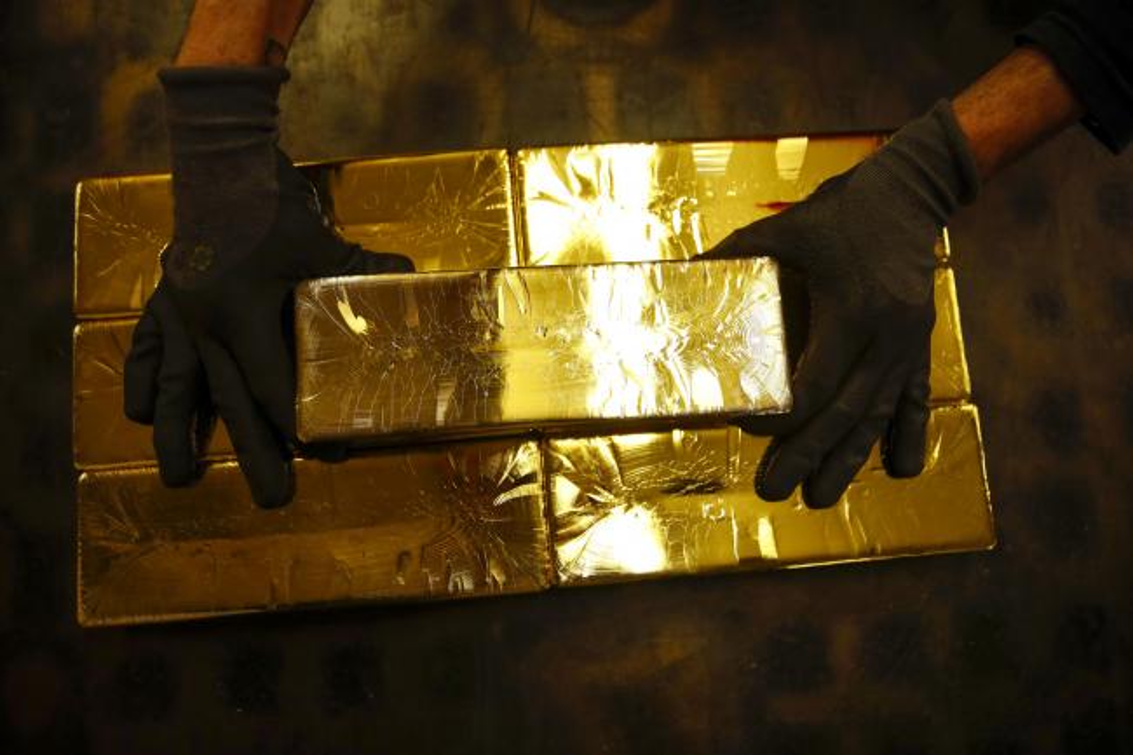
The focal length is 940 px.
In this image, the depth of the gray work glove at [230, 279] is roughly 458 mm.
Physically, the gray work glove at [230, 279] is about 216 mm in length.
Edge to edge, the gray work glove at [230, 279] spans 123 mm.
